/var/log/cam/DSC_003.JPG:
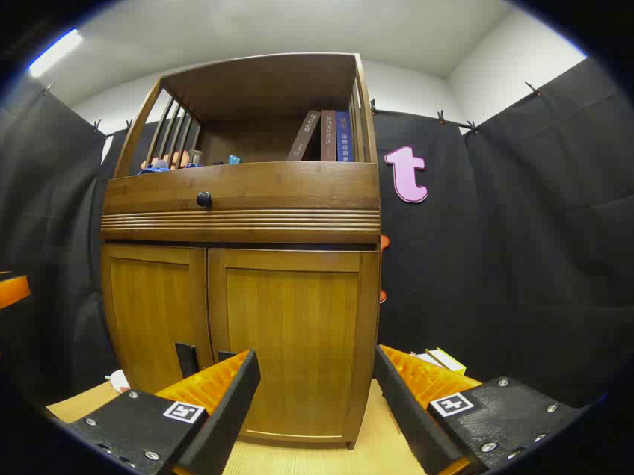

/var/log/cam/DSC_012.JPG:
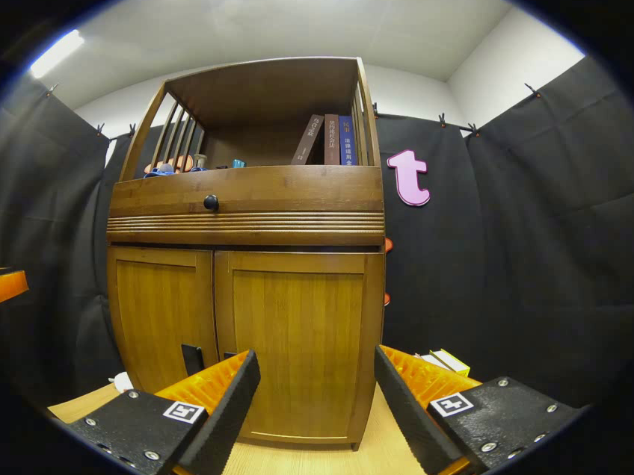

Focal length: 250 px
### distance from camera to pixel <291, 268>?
14.1 inches

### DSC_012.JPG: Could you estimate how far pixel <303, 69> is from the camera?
20.4 inches

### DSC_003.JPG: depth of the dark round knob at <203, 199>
13.5 inches

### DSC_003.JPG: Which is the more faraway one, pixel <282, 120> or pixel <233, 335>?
pixel <282, 120>

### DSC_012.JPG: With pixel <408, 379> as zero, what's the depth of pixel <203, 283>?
10.4 inches

